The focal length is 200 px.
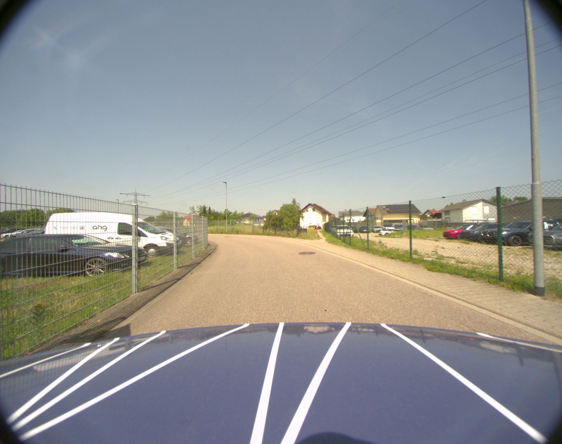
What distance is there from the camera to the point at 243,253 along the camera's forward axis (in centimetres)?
1138

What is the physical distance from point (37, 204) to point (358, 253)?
32.5 feet

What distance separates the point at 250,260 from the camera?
30.0 ft

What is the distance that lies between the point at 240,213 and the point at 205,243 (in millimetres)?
66309

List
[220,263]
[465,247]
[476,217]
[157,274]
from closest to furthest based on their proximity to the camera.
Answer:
[157,274]
[220,263]
[465,247]
[476,217]

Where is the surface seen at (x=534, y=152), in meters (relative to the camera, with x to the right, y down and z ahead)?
(4.42, -1.26, 3.45)

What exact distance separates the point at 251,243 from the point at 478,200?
63.8 m

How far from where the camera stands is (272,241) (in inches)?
687

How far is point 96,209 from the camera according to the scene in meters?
3.47

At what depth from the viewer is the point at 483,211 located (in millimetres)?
50448

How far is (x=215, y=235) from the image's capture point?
27.5 metres

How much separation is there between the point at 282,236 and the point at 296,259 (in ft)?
40.0

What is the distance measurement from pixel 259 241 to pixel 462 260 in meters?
13.7

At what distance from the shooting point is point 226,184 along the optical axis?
29.2 meters

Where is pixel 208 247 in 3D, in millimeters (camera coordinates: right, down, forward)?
(-5246, 1667, 14077)

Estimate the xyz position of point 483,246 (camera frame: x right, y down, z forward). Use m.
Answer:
(14.24, 1.57, 13.96)

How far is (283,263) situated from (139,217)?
5255 mm

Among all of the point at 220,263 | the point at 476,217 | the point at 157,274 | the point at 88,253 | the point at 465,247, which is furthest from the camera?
the point at 476,217

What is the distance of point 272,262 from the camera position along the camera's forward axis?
852cm

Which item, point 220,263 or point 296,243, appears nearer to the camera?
point 220,263

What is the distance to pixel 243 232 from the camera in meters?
27.4

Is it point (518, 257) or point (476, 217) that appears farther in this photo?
point (476, 217)

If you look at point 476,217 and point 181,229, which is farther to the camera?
point 476,217
